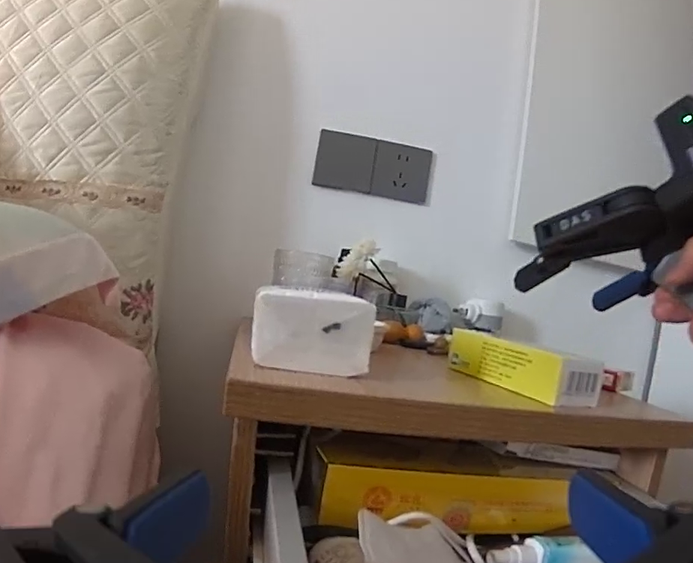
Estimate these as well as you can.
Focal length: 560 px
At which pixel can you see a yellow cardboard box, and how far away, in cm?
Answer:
x=445, y=491, 39 centimeters
